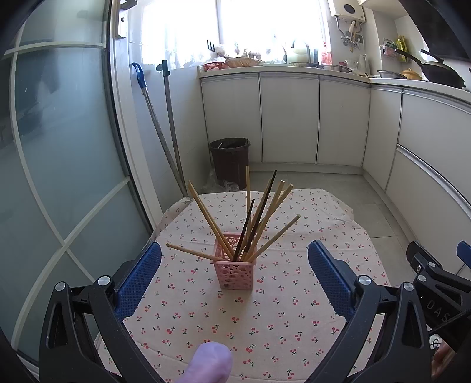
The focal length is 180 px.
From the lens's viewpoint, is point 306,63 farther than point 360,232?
Yes

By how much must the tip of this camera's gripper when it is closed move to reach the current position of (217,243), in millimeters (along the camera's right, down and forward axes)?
(-32, 61, 200)

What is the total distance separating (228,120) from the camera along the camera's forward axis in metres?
1.186

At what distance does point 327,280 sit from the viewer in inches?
2.84

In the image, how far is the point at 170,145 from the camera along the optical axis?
0.773 meters

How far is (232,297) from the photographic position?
12.58 inches

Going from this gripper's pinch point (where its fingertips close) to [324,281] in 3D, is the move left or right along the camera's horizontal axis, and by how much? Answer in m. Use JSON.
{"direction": "right", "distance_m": 0.045}

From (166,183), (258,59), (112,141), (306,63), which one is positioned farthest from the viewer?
(258,59)

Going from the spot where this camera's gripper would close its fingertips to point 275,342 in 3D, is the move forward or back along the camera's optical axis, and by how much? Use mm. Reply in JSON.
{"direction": "forward", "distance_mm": 97}

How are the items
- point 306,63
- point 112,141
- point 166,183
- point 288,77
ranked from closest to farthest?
point 112,141 → point 166,183 → point 288,77 → point 306,63

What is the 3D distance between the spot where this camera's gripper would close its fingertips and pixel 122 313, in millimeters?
92

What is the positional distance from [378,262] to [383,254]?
17.24 inches

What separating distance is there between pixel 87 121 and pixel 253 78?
103.5cm

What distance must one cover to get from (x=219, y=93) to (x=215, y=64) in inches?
9.74

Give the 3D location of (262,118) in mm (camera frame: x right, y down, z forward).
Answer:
(182, -495, 1138)

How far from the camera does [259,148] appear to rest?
1.256 m

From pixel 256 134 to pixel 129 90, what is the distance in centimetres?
95.1

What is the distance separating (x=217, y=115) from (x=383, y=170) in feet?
3.843

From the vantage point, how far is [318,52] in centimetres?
118.3

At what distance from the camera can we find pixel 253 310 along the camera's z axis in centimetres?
28.9

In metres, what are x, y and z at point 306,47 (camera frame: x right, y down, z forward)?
(0.603, -1.225, 1.079)

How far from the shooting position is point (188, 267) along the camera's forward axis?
39.1 centimetres

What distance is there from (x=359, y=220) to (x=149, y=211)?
38.73 inches

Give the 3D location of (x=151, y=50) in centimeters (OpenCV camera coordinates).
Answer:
(-35.4, -59.1, 52.6)

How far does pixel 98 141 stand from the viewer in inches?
12.10

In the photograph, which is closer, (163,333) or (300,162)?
(163,333)

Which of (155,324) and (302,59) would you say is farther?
(302,59)
